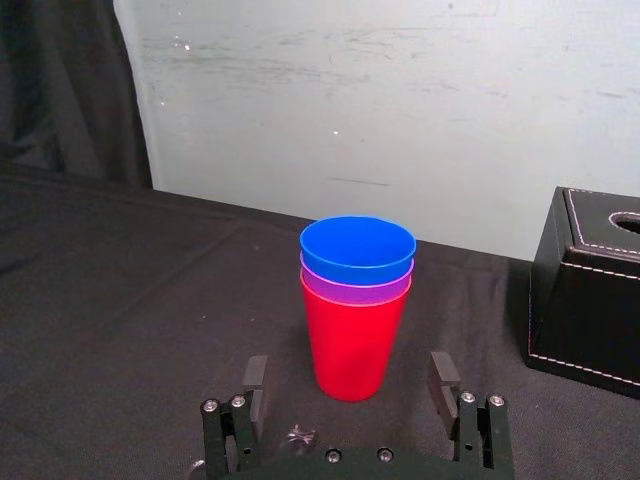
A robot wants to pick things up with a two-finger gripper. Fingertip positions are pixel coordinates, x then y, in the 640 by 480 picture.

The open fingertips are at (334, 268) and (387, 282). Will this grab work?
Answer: No

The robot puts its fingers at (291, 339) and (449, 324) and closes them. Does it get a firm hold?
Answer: No

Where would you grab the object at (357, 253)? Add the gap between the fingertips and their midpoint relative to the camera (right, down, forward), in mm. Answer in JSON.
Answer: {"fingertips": [[282, 274], [427, 285]], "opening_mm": 84, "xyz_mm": [17, 20, 228]}

